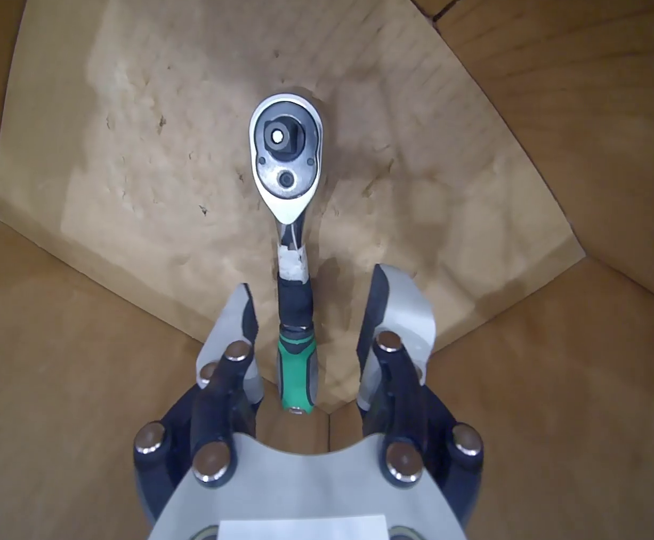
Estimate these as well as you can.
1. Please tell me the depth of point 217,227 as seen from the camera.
From the viewpoint of this photo, point 217,227 is 143 millimetres away.
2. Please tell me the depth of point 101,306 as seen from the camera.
From the viewpoint of this photo, point 101,306 is 160 millimetres away.
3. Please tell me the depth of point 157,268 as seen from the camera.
From the viewpoint of this photo, point 157,268 is 158 millimetres away.
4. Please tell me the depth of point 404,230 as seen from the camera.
From the viewpoint of this photo, point 404,230 is 140 millimetres away.
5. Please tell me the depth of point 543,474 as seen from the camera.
From the viewpoint of this photo, point 543,474 is 100 millimetres away.
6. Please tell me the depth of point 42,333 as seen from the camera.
From the viewpoint of this photo, point 42,333 is 129 millimetres away.
